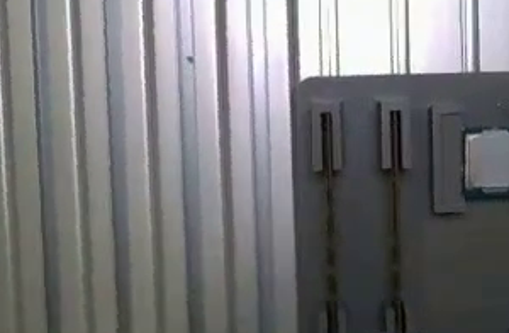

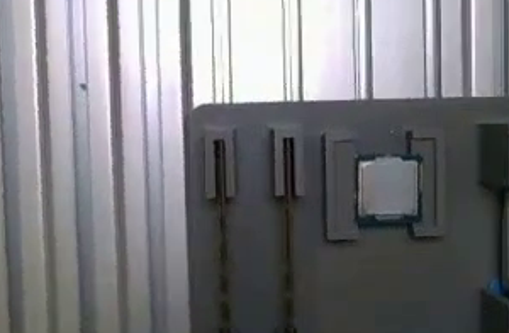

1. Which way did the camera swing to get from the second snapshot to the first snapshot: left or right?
left
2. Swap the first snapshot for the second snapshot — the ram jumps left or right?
left
